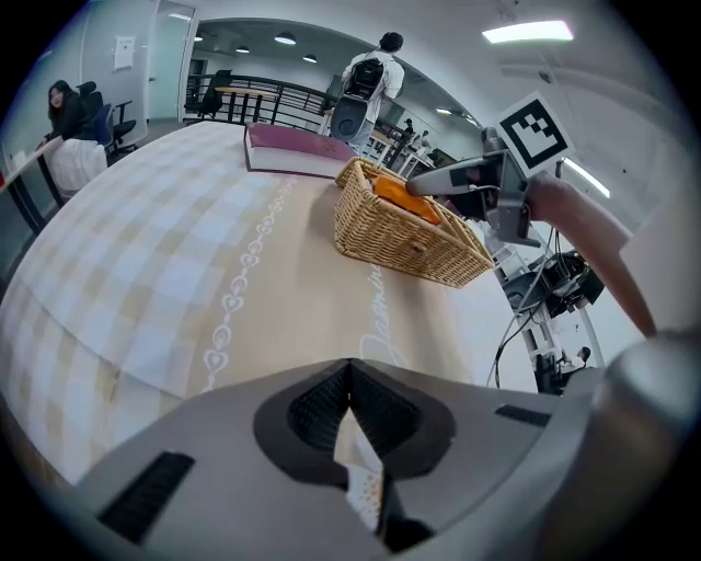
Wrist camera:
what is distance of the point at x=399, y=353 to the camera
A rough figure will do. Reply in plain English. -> About 18 centimeters.
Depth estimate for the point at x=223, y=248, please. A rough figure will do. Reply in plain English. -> I'd say 15 centimeters.
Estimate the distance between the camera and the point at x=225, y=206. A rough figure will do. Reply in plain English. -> It's about 18 centimeters away.
